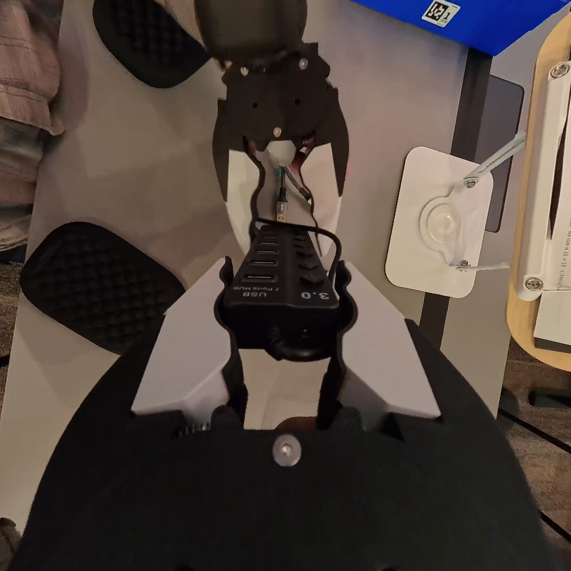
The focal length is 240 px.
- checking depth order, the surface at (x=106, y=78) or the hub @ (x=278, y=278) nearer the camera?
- the hub @ (x=278, y=278)
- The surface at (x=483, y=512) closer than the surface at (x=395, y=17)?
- yes
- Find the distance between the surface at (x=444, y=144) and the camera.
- 39.4 cm
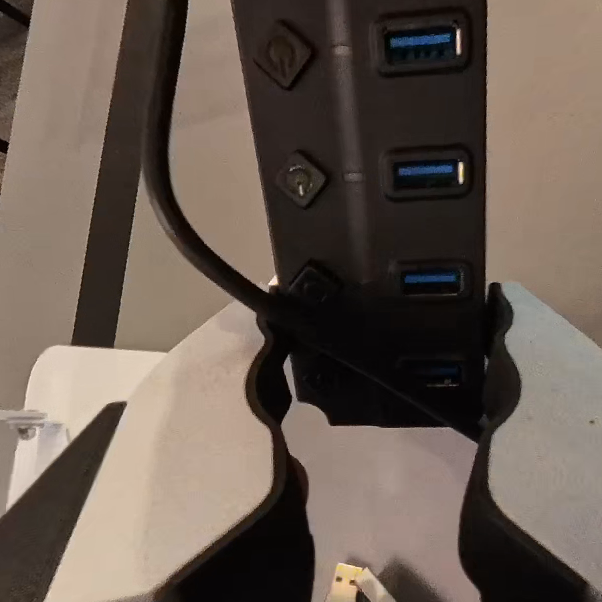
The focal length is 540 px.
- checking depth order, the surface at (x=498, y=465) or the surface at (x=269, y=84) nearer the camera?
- the surface at (x=498, y=465)
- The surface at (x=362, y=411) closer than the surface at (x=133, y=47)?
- yes
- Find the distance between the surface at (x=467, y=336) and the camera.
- 11.1 cm
